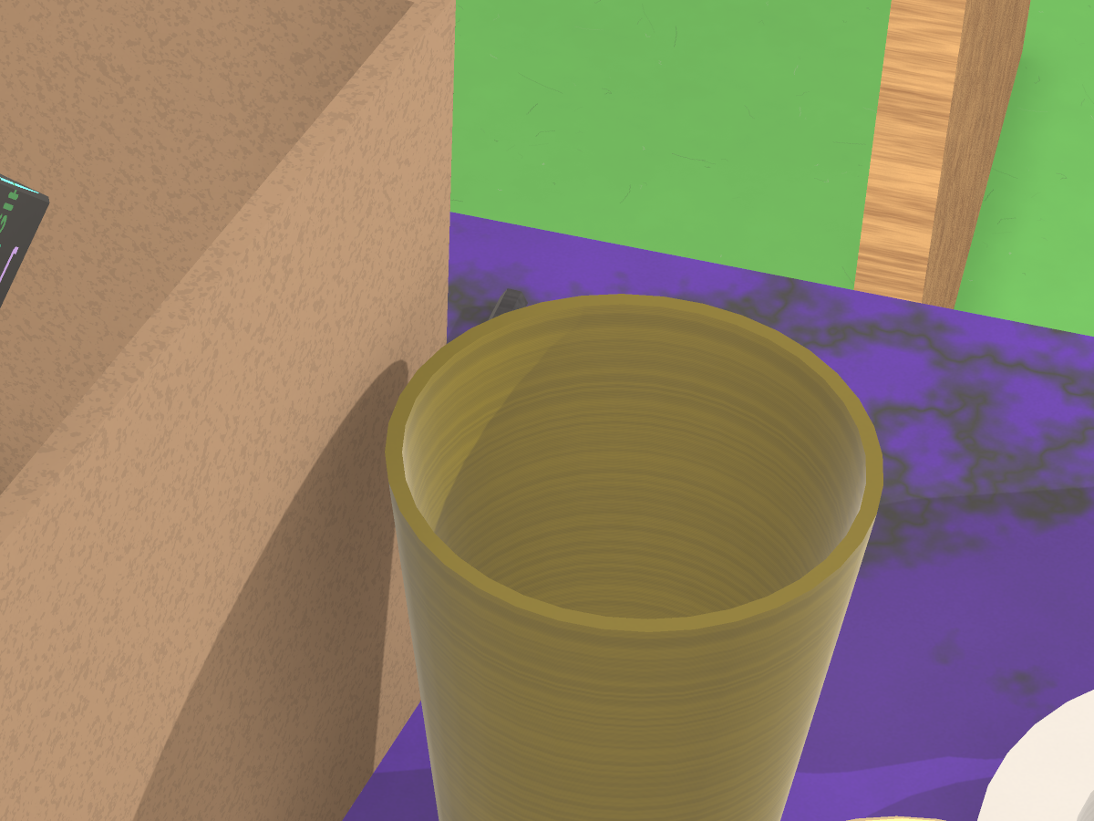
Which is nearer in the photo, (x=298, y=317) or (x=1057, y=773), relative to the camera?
(x=298, y=317)

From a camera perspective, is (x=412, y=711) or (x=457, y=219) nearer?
(x=412, y=711)

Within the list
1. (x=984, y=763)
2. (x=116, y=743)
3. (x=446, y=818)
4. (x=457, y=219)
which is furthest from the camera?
(x=457, y=219)

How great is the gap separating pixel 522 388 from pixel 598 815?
0.267ft

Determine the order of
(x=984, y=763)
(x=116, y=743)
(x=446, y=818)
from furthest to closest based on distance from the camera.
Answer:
(x=984, y=763) → (x=446, y=818) → (x=116, y=743)

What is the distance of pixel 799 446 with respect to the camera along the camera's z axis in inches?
24.41

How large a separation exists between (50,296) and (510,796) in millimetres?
146

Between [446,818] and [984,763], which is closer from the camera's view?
[446,818]

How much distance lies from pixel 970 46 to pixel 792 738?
1316mm

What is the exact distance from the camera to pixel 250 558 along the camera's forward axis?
0.579m

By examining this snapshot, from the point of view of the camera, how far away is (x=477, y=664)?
1.910 ft

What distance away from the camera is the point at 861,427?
599mm

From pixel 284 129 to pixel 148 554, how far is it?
112 millimetres

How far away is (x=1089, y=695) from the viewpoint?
673 millimetres

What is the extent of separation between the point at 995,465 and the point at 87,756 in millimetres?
283

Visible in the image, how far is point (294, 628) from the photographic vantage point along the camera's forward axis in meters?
0.611

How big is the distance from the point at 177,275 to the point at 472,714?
11.5cm

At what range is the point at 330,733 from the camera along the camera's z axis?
0.649 metres

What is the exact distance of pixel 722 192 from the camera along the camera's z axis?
2.353 meters

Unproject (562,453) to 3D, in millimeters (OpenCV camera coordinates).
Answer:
(3, 8, 639)

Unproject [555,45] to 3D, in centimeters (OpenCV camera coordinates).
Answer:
(0.6, -26.6, 247.5)

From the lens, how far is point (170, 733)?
569mm

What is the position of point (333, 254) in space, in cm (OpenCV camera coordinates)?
(-3.6, -2.6, 57.2)
